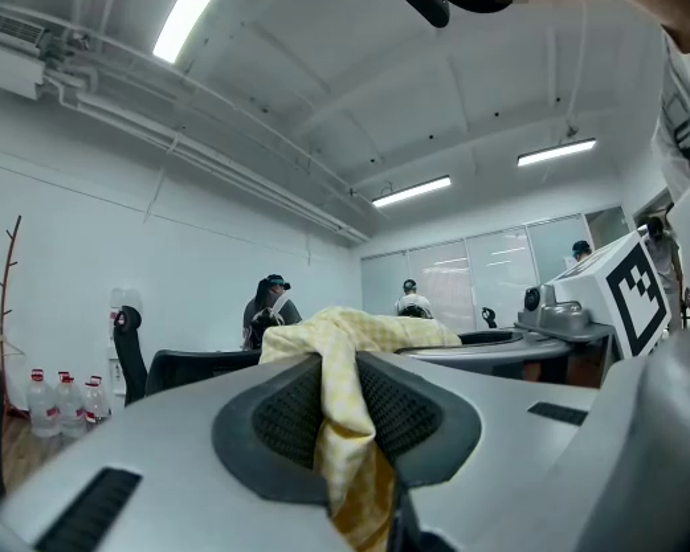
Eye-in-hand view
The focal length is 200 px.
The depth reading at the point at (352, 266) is 4.51 meters.
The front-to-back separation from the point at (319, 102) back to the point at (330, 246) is 1.99 meters.
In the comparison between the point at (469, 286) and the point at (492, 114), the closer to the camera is the point at (492, 114).
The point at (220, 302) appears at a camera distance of 2.06 meters.
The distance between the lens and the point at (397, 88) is 1.76 meters.
